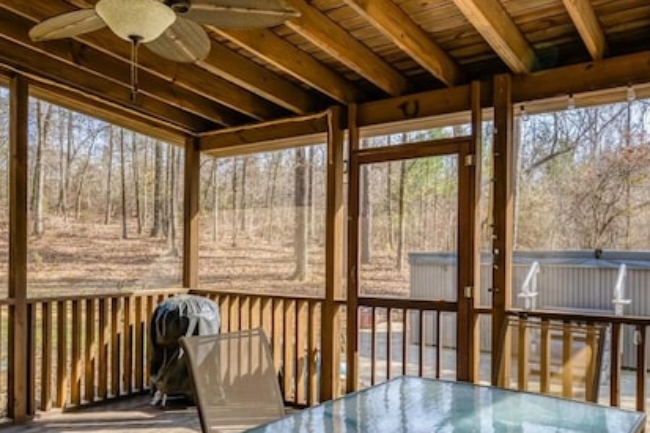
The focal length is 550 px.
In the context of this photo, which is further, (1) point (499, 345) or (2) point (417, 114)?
(2) point (417, 114)

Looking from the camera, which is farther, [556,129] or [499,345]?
[556,129]

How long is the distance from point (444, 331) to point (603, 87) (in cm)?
194

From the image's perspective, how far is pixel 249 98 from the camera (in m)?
4.81

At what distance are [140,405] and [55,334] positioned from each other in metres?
0.92

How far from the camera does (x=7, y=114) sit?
383cm

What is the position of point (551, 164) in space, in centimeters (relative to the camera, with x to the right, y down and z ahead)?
(153, -34, 393)

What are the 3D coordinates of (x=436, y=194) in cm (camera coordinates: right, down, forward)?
(82, -16, 419)

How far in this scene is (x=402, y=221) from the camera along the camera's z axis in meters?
4.34

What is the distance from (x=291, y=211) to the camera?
4946mm

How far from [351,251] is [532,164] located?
1469 millimetres

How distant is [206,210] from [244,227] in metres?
0.49

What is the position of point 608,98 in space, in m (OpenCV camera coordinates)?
(1.81, -0.75, 3.78)

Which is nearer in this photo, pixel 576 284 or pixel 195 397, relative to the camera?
pixel 195 397

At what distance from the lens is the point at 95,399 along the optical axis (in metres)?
4.34

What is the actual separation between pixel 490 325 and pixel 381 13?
7.71 ft

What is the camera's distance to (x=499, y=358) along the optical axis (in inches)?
112

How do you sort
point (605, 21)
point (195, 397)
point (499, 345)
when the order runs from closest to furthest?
point (195, 397), point (499, 345), point (605, 21)

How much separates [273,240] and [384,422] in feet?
10.7

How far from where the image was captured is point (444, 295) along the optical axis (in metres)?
4.08

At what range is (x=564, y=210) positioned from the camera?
3882 mm

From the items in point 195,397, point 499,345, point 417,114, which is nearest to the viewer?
point 195,397

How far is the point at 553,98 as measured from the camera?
12.6 ft
